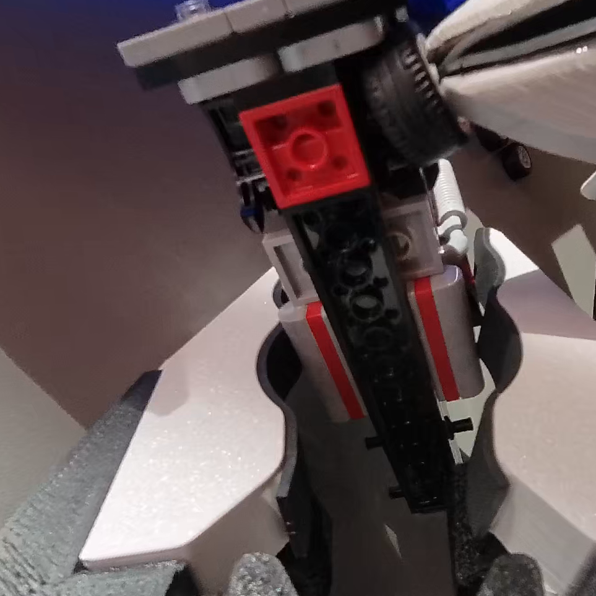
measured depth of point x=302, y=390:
15 centimetres
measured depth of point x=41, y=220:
13 centimetres
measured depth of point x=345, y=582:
14 centimetres
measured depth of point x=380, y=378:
10 centimetres
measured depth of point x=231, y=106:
8 centimetres
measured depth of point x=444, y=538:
17 centimetres
